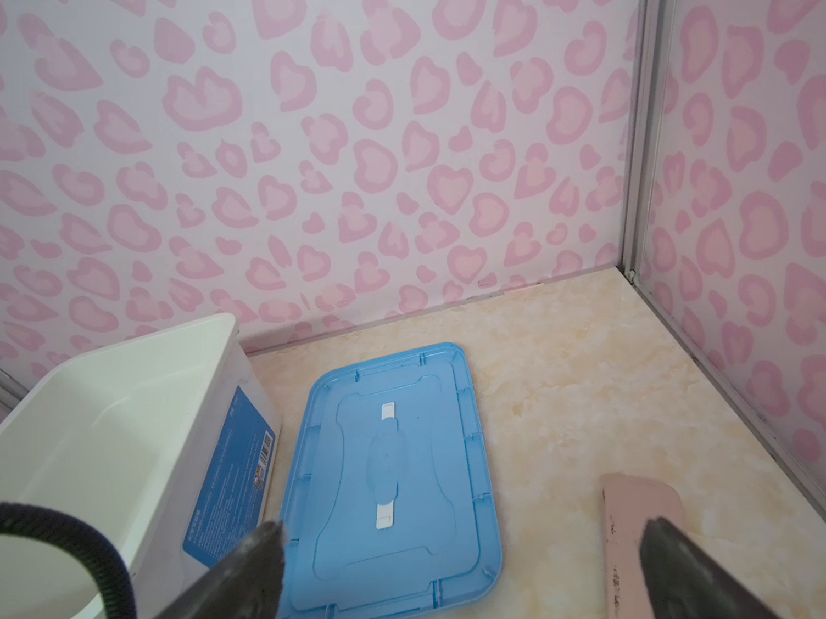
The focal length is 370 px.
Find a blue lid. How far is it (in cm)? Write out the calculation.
Location: (389, 515)
Opposite edges: (281, 508), (489, 472)
Size in the image = sqrt((489 - 281)^2 + (508 - 472)^2) = 211 px
Real size ≈ 25.0 cm
Distance = focal length * real size / size in the image = 370 * 25.0 / 211 = 43.8 cm
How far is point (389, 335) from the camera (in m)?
0.65
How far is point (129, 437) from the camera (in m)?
0.49
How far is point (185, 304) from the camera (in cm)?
65.6
